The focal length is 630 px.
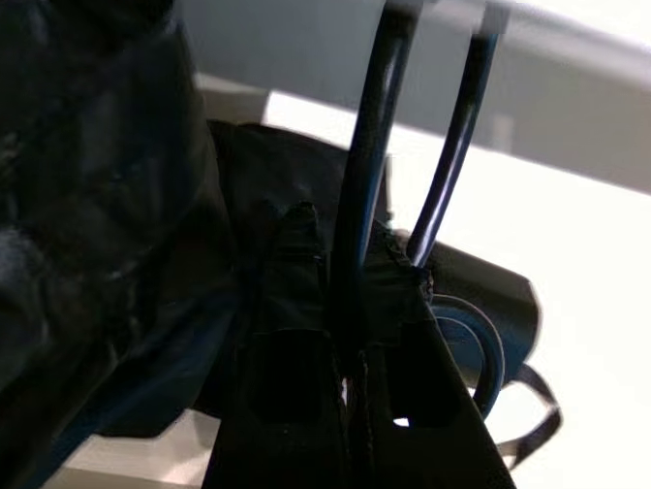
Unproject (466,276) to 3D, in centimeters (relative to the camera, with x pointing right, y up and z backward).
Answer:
(3.9, -0.9, -18.1)

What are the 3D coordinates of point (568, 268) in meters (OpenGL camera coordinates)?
(0.082, -0.008, -0.220)

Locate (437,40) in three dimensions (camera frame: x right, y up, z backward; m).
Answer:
(0.033, 0.060, -0.189)

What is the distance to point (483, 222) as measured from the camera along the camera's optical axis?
0.683 ft

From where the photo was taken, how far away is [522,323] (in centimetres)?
18.2

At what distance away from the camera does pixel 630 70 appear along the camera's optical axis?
206 mm

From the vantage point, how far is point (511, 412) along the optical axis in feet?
0.755

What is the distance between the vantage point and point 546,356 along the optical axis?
22.7 centimetres

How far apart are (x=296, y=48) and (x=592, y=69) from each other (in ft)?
0.309

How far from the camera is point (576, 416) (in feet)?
0.778

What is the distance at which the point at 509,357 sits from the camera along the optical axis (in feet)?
0.600

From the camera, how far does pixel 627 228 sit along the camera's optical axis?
221 mm

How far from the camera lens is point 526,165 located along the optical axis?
8.12 inches
